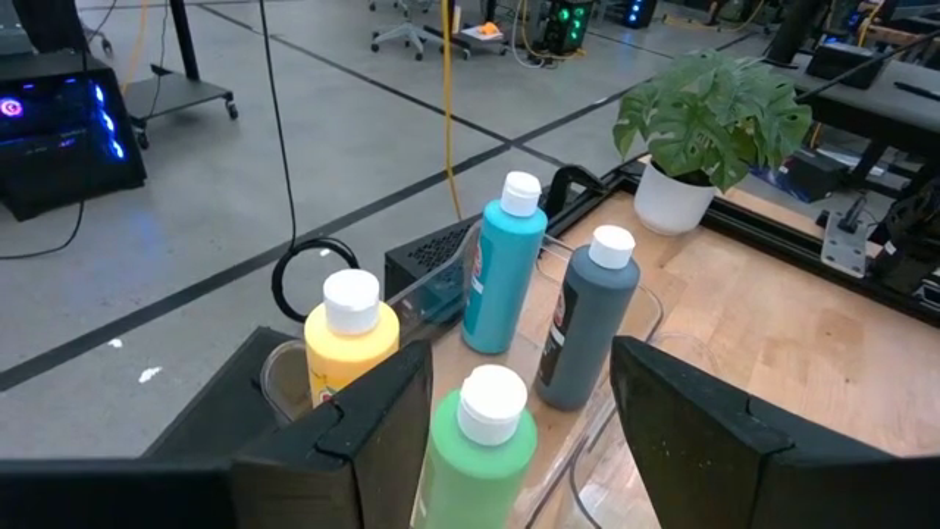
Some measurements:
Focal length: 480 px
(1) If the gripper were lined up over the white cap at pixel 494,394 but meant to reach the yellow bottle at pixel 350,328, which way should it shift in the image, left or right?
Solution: left
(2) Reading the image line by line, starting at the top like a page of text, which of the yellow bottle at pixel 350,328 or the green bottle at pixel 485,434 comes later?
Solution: the green bottle
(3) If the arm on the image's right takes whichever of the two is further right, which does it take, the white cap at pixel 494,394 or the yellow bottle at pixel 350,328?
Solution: the white cap
